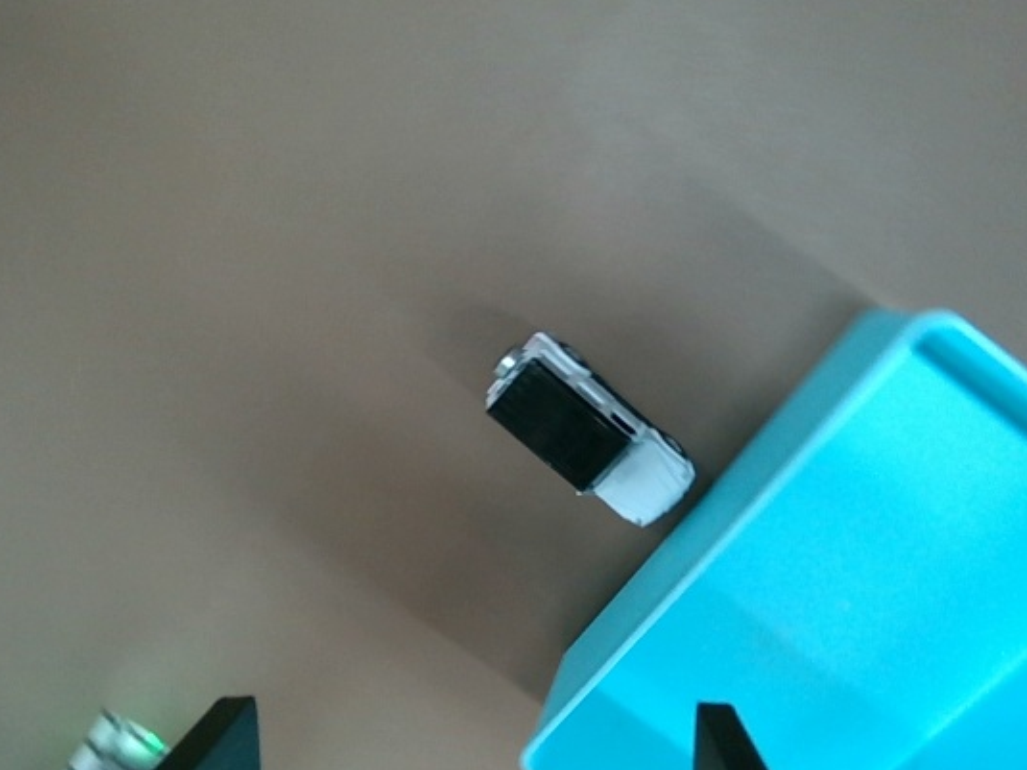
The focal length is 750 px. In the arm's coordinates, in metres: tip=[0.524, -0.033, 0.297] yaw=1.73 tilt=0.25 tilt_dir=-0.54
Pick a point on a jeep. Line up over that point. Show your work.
Jeep: pixel (592, 431)
Going straight down, the gripper lands at: (581, 423)
Offset right in the image: about 0.006 m
Offset up in the image: about -0.004 m
Image right, in the arm's axes = (cos(yaw), sin(yaw)) = (cos(1.73), sin(1.73)) = (-0.159, 0.987)
Image up, in the arm's axes = (-sin(yaw), cos(yaw)) = (-0.987, -0.159)
Move = offset right * image right + offset up * image up = 0.006 * (-0.159, 0.987) + (-0.004) * (-0.987, -0.159) = (0.003, 0.007) m
New position = tip + move = (0.524, -0.033) + (0.003, 0.007) = (0.527, -0.026) m
Distance to move = sqrt(0.003^2 + 0.007^2) = 0.008 m
Already lined up (within 0.02 m)? 0.008 < 0.02, so yes
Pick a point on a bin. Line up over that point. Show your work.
Bin: pixel (910, 603)
Going straight down, the gripper lands at: (581, 423)
Offset right in the image: about 0.201 m
Offset up in the image: about -0.123 m
Image right, in the arm's axes = (cos(yaw), sin(yaw)) = (cos(1.73), sin(1.73)) = (-0.159, 0.987)
Image up, in the arm's axes = (-sin(yaw), cos(yaw)) = (-0.987, -0.159)
Move = offset right * image right + offset up * image up = 0.201 * (-0.159, 0.987) + (-0.123) * (-0.987, -0.159) = (0.089, 0.218) m
New position = tip + move = (0.524, -0.033) + (0.089, 0.218) = (0.613, 0.185) m
Distance to move = sqrt(0.089^2 + 0.218^2) = 0.235 m
Already lined up (within 0.02 m)? 0.235 >= 0.02, so no
